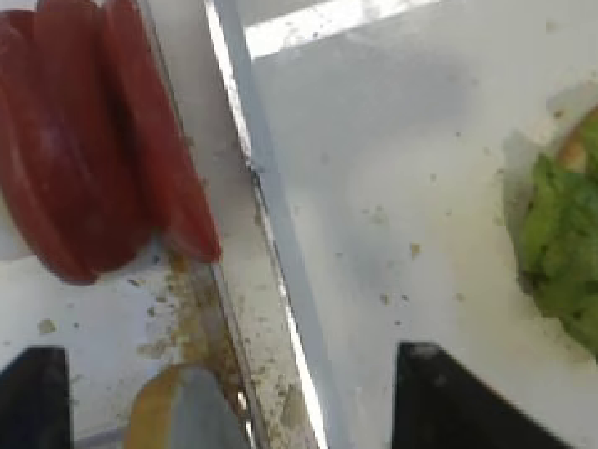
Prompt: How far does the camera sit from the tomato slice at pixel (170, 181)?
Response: Approximately 21.4 cm.

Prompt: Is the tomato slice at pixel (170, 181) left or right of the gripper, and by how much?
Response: Left: 1.5 cm.

